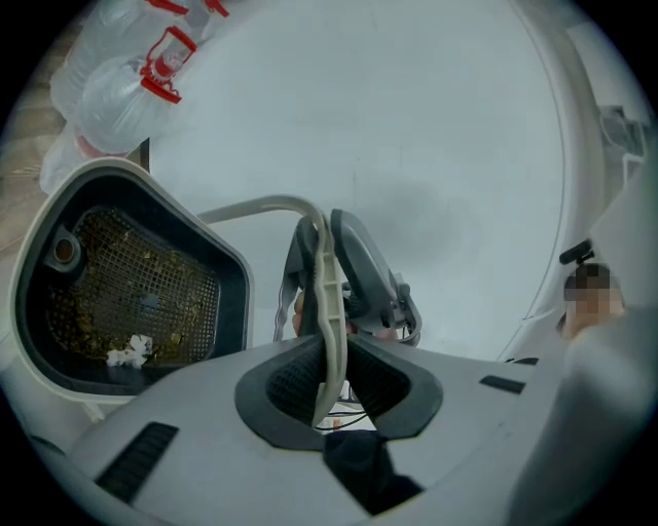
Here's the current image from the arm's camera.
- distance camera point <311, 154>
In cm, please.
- Roughly 43.1 cm
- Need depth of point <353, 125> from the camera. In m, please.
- Roughly 0.394 m
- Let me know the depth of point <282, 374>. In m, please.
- Roughly 0.064 m
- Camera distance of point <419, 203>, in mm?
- Roughly 480 mm
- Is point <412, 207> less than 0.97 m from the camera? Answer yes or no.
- Yes
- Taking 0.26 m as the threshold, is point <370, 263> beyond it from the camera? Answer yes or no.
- No
